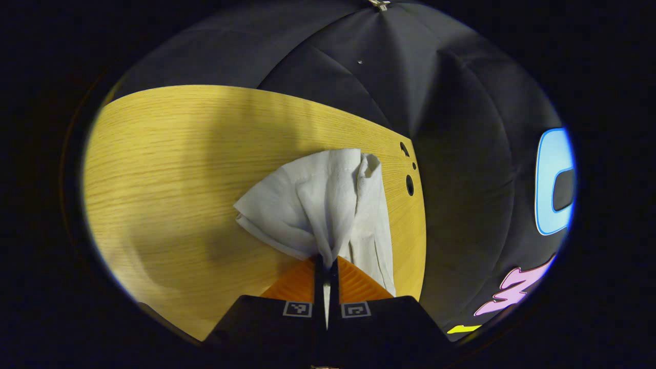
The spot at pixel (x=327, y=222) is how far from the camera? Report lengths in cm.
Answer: 13.9 cm
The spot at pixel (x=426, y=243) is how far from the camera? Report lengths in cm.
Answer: 46.8 cm
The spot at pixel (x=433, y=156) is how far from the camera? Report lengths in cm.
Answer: 41.9 cm
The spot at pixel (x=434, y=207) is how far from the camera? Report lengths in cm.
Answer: 44.2 cm
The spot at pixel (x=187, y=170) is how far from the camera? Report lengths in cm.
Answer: 7.6 cm
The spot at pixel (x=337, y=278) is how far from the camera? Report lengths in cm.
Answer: 9.3 cm
